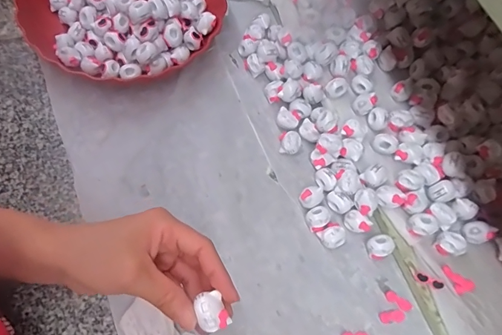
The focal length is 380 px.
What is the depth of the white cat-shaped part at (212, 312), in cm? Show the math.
Endpoints: (201, 293), (217, 331)
Actual size ≈ 2.9 cm
Size in pixels = √((217 - 201)² + (331 - 293)²) = 41 px
Depth = focal length · actual size / size in pixels = 380 · 2.9 / 41 = 26.9 cm
